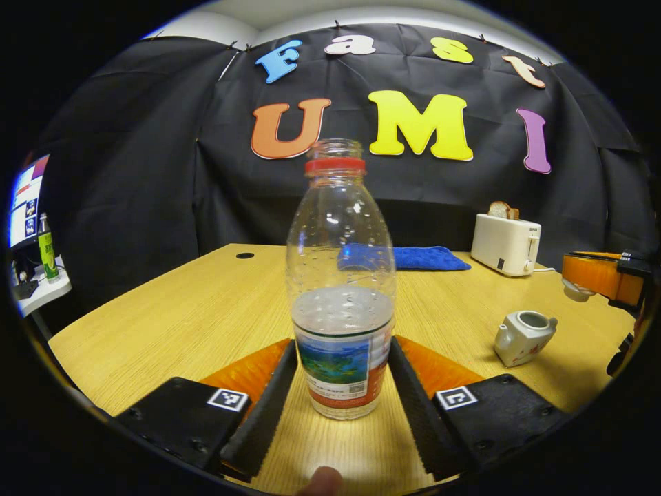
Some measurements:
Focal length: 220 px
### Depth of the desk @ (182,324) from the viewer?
It's roughly 240 millimetres from the lens.

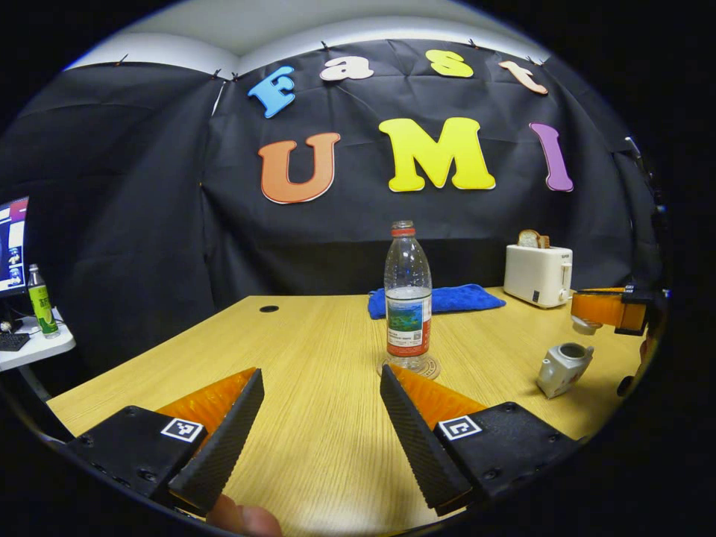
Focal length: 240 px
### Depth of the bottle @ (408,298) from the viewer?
It's roughly 267 millimetres from the lens.

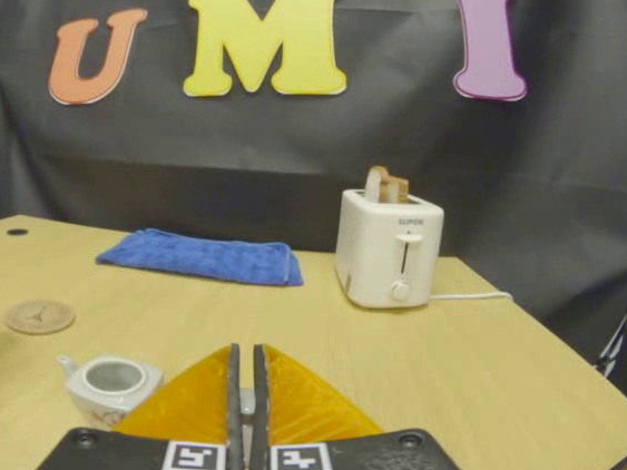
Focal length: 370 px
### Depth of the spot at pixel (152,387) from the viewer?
It's roughly 200 millimetres from the lens.

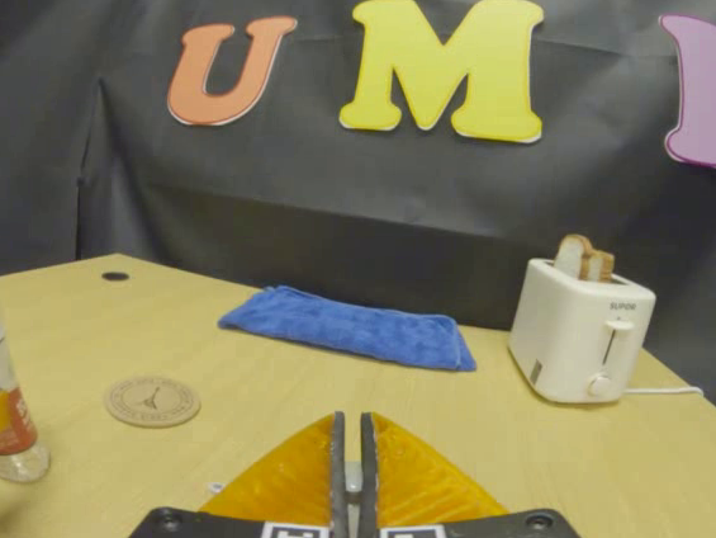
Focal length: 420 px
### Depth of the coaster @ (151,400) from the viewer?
It's roughly 337 millimetres from the lens.

